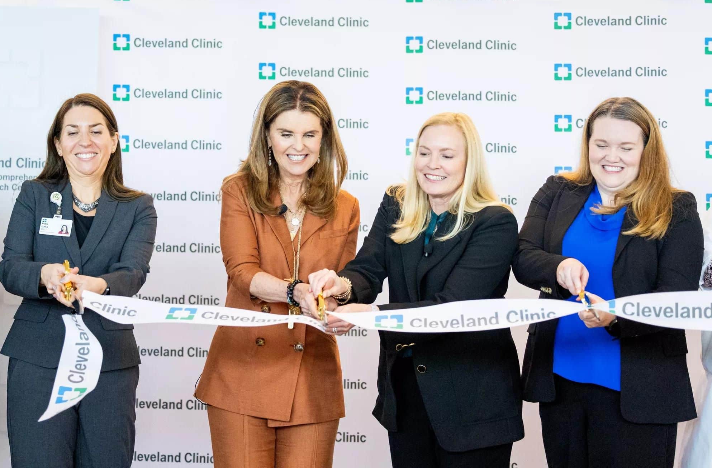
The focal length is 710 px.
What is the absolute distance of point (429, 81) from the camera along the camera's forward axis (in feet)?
15.8

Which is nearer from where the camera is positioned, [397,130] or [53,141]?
[53,141]

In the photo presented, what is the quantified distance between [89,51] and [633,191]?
12.1 feet

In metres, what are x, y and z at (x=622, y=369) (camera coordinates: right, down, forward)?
(0.93, 0.47, 2.47)

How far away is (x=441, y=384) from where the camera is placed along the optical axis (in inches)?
96.6

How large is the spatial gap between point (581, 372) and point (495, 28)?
2967 mm

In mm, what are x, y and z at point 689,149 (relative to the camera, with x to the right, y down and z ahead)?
(2212, -558, 4684)

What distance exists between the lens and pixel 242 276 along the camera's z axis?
268cm

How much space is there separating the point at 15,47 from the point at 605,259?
4.12 metres

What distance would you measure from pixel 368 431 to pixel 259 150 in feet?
8.39

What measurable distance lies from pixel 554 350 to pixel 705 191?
8.79ft

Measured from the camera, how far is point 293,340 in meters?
2.79

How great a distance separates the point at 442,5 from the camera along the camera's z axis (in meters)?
4.82

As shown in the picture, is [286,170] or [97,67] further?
[97,67]

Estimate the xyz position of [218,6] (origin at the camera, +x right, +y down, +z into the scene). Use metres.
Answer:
(-0.95, -1.57, 4.88)

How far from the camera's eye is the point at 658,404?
95.6 inches

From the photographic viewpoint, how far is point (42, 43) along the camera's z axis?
15.6ft

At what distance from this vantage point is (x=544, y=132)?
477 cm

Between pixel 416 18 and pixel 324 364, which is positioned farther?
pixel 416 18

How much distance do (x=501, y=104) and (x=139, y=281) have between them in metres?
2.87

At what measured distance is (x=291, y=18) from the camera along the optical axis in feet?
15.9
